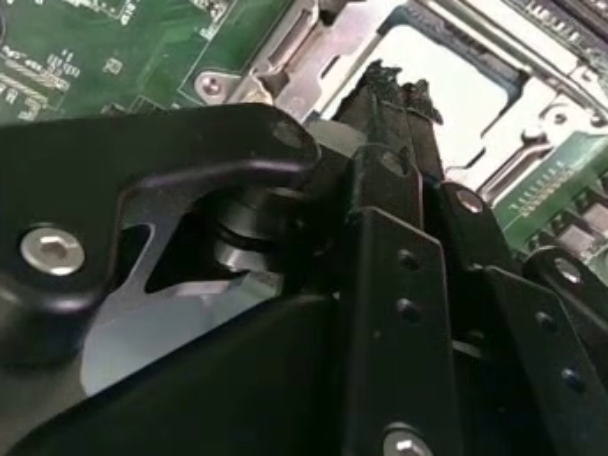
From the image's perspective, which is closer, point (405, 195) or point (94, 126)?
point (94, 126)

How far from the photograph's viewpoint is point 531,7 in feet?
0.560

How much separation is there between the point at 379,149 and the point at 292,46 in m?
0.066

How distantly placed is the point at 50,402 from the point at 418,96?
0.108 m

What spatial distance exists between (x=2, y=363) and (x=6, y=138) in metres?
0.026

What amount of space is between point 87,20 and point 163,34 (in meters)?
0.021

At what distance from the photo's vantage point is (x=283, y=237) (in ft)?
0.369

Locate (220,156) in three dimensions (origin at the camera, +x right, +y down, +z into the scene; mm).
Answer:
(-12, -10, 98)

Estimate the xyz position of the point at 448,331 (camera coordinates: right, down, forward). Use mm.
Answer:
(17, 12, 84)

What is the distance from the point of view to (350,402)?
68mm

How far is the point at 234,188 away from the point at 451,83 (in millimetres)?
96

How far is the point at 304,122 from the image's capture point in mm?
192

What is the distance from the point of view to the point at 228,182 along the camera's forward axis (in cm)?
10.1

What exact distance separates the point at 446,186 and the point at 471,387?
4.9 centimetres

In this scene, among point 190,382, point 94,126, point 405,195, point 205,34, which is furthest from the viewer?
point 205,34

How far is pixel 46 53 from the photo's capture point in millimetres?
194

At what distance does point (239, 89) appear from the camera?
0.624 feet

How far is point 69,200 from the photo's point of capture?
79 mm

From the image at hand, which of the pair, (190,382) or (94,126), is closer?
(190,382)

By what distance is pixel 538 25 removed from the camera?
174 millimetres

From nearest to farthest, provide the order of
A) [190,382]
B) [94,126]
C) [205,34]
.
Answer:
1. [190,382]
2. [94,126]
3. [205,34]

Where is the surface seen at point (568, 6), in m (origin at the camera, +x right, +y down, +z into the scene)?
(0.067, -0.056, 0.169)
